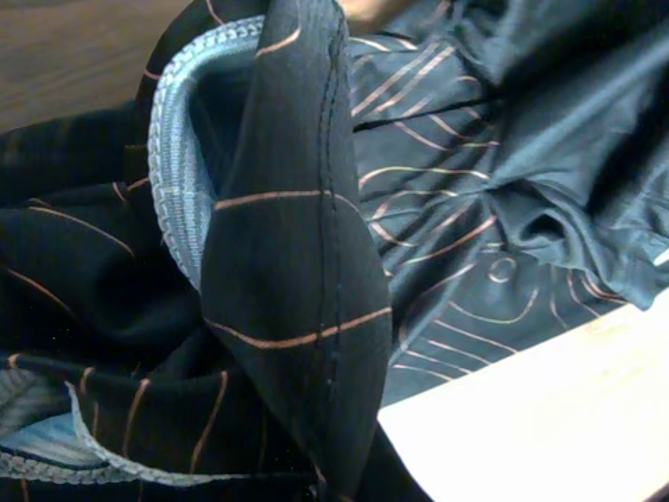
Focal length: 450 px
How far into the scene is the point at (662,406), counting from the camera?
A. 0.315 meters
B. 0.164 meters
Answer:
A
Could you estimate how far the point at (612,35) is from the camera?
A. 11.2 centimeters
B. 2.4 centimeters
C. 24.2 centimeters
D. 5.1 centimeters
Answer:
C
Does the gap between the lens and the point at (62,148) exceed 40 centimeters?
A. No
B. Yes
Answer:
A
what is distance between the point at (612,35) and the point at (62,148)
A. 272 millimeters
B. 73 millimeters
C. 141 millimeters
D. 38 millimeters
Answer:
A
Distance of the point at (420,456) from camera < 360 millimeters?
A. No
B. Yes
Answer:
B
